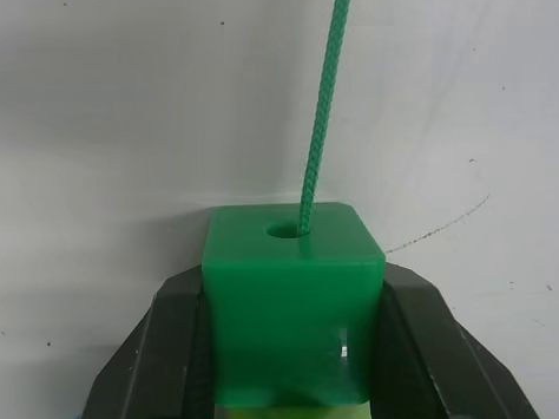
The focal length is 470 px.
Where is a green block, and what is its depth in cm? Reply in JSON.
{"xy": [294, 299], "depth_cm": 7.4}
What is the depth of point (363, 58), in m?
0.090
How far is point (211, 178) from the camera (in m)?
0.100
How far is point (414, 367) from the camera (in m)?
0.062
